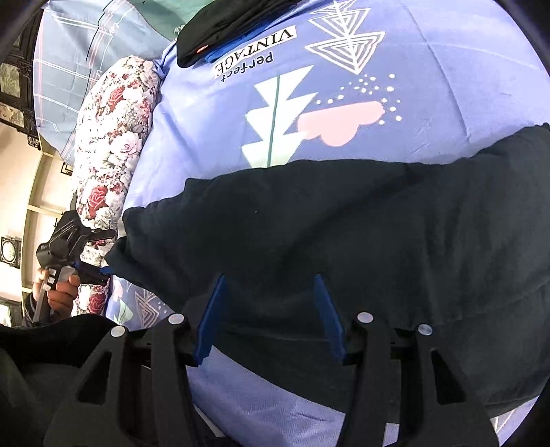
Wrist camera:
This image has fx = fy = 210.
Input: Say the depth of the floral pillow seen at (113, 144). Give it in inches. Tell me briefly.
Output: 15.7 inches, roughly.
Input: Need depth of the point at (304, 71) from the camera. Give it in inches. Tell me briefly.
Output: Roughly 8.0 inches.
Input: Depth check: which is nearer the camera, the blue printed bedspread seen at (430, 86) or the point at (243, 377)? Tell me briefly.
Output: The closer one is the blue printed bedspread seen at (430, 86).
